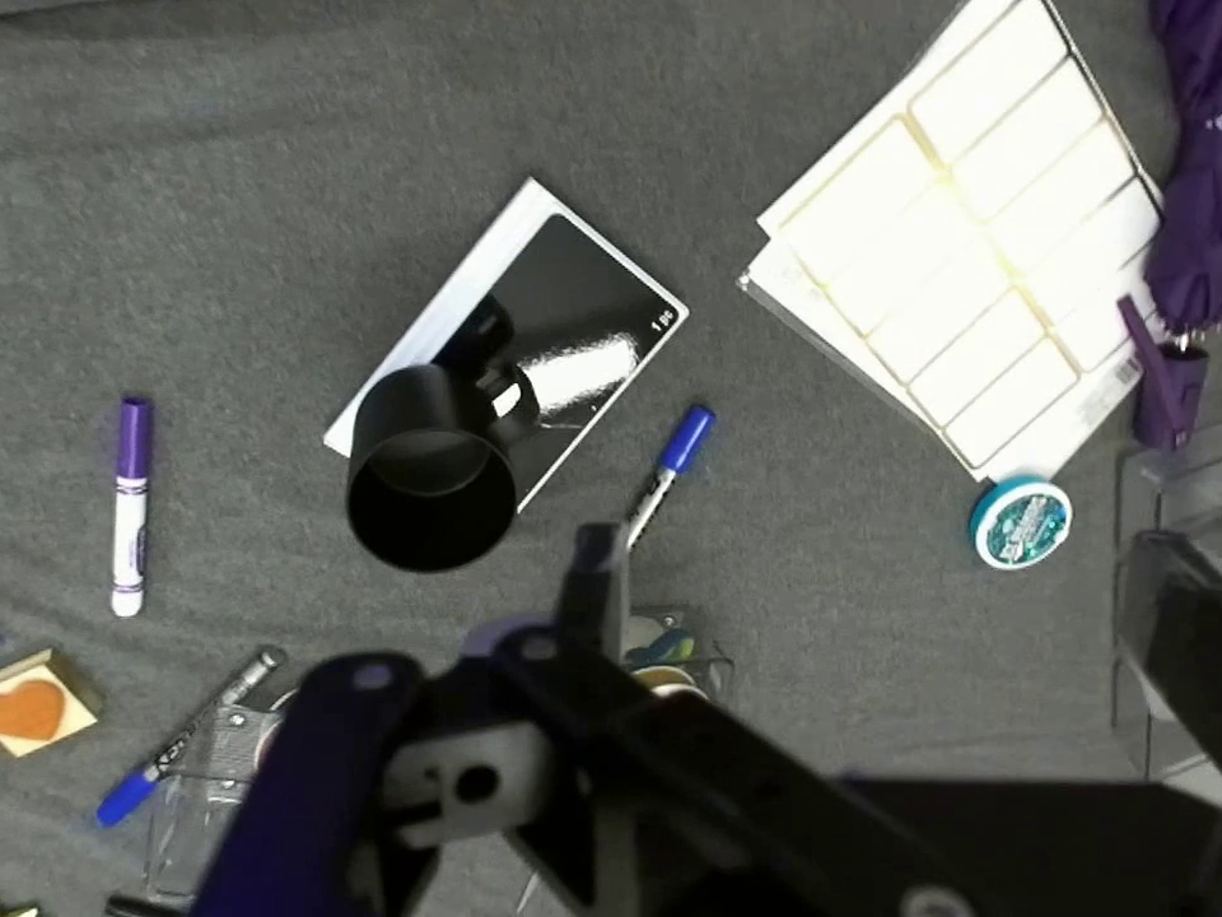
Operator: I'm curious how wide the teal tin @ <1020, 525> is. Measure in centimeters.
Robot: 8.2 centimeters
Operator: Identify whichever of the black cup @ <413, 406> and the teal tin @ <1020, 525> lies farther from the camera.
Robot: the teal tin
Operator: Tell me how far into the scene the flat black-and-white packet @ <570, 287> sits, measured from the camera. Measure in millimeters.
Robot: 545 millimeters
